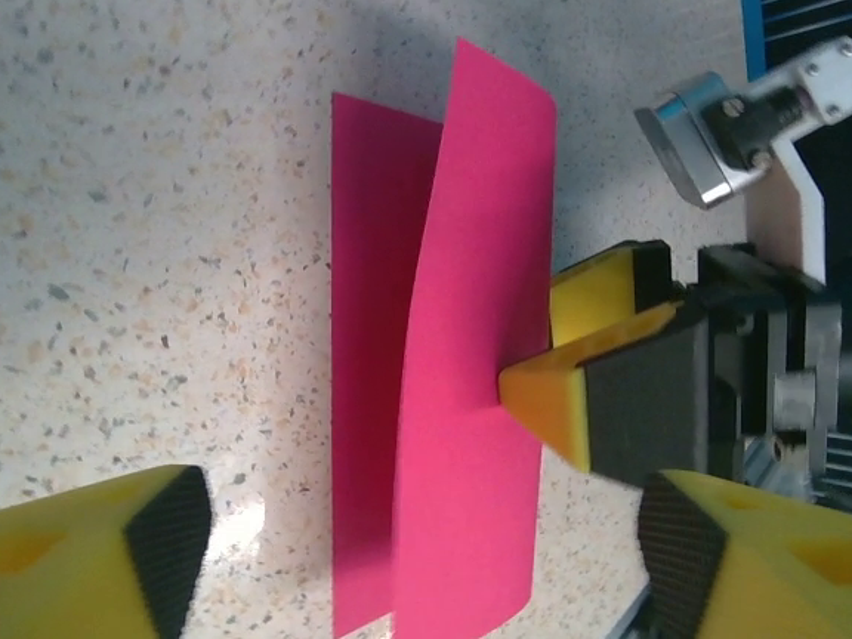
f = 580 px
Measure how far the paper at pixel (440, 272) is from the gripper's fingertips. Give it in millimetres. I estimate 99 millimetres.
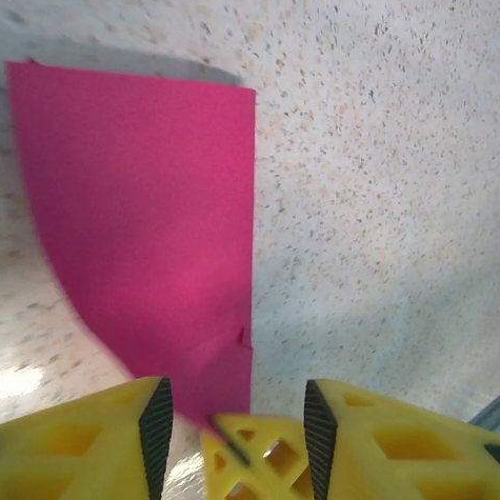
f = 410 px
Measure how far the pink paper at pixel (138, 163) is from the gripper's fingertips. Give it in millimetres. I estimate 82 millimetres.
